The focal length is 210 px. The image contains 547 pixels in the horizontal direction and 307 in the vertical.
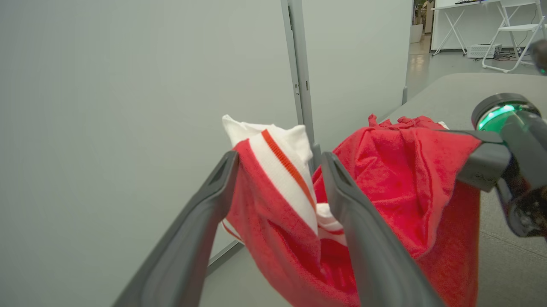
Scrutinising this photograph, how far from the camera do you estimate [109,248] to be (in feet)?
1.489

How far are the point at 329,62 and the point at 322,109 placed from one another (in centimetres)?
17.8

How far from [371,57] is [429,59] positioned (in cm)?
309.2

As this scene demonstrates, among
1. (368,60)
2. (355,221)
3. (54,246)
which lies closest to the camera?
(355,221)

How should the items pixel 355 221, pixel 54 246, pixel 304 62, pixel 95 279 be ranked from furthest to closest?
pixel 304 62, pixel 95 279, pixel 54 246, pixel 355 221

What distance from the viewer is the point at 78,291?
0.429 metres

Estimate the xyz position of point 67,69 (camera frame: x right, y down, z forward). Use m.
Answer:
(-0.351, -0.131, 0.334)

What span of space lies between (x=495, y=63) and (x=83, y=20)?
3.827 m

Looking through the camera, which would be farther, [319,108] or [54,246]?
[319,108]

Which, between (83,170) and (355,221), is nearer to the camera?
(355,221)

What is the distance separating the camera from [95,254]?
1.433ft

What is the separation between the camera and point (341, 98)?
0.893 meters

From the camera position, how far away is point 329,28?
736 mm

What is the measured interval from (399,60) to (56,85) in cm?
142.4

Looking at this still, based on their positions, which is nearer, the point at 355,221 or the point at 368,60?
the point at 355,221

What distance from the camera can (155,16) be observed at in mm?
395

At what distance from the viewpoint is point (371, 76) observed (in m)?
1.010

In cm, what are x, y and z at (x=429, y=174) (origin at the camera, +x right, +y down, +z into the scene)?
(9.3, 1.7, 12.2)

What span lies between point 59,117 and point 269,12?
1.736ft

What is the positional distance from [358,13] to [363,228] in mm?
988

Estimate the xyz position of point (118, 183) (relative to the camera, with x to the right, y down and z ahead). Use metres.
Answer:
(-0.334, 0.081, 0.436)

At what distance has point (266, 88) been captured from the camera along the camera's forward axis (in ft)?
2.063

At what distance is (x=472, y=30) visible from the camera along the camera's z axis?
2.656m
